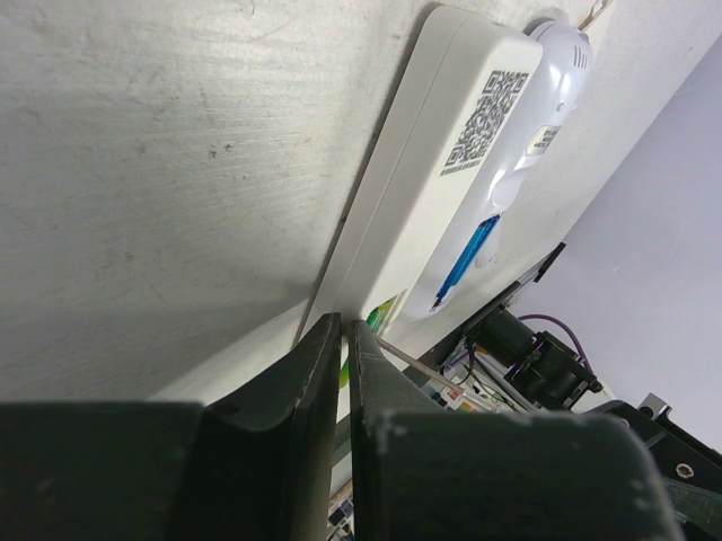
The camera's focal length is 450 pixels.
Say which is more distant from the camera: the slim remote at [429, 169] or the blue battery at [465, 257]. the blue battery
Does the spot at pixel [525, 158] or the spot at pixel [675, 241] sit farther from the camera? the spot at pixel [675, 241]
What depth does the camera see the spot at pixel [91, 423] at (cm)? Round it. about 3cm
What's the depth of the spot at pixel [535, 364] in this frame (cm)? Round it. about 54cm
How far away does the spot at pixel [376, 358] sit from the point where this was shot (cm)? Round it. about 10cm
